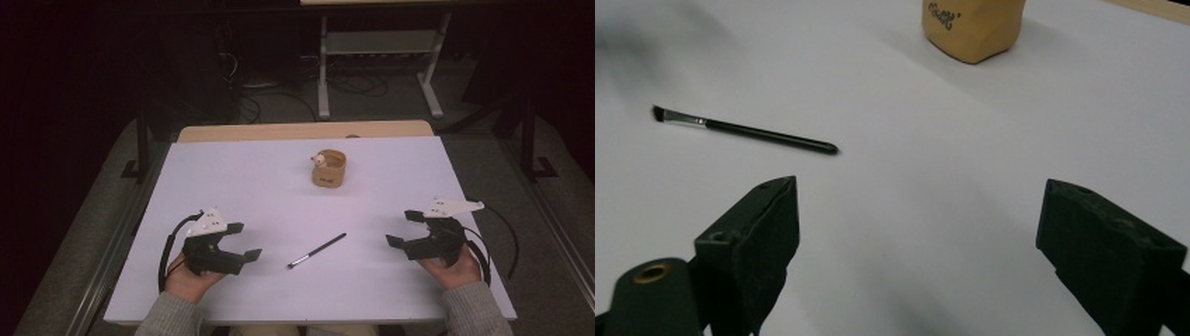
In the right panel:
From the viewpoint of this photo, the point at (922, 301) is 0.149 metres away.
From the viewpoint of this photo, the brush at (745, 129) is 0.228 metres away.
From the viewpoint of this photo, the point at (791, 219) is 0.088 metres away.
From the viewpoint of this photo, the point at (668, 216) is 0.190 metres away.
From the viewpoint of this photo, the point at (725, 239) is 0.063 metres away.
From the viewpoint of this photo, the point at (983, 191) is 0.185 metres away.
